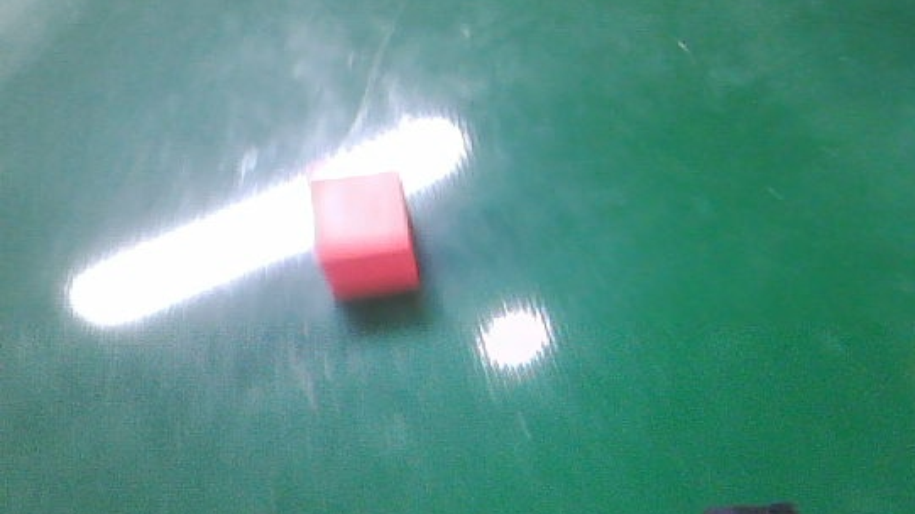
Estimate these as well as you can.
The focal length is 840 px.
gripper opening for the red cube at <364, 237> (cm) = 4
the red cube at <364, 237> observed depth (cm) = 32
